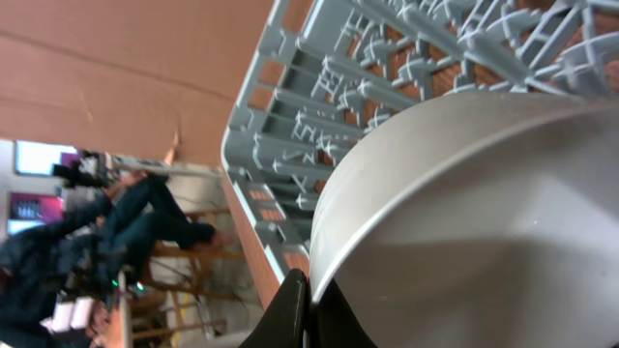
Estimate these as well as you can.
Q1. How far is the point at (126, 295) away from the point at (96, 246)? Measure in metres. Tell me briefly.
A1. 0.3 meters

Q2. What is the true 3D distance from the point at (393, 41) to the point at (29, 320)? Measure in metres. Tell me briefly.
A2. Straight line: 1.8 meters.

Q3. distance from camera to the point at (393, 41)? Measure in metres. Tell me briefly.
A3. Approximately 0.3 meters.

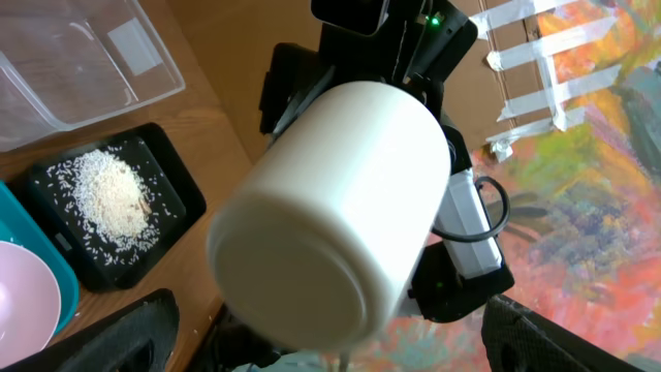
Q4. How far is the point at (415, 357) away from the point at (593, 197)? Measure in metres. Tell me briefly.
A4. 0.9 meters

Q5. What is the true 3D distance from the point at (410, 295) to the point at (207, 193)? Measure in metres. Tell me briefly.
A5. Straight line: 0.5 meters.

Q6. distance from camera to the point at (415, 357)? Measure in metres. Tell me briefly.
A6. Approximately 1.4 meters.

